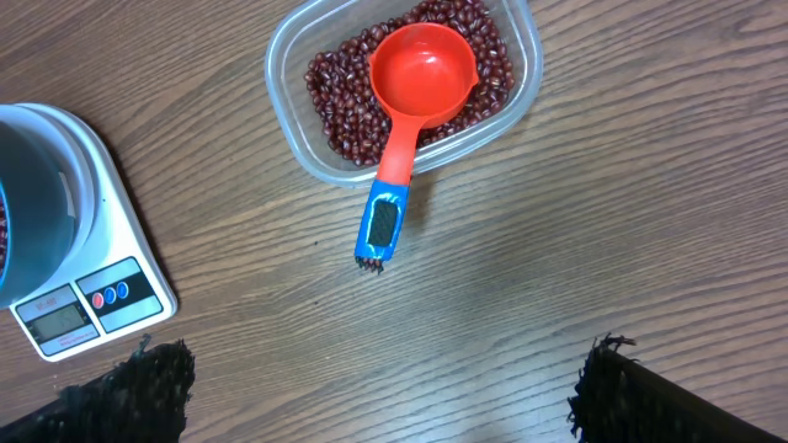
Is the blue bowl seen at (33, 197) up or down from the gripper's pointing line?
down
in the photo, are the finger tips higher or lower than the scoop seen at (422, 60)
lower
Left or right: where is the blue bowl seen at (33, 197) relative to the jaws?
left
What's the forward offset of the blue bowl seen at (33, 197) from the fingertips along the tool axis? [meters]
0.181 m
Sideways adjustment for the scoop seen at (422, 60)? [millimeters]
right: 20 mm
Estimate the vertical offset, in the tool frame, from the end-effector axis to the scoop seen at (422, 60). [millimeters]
up: 57 mm
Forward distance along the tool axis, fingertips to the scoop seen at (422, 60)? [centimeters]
21.6 cm
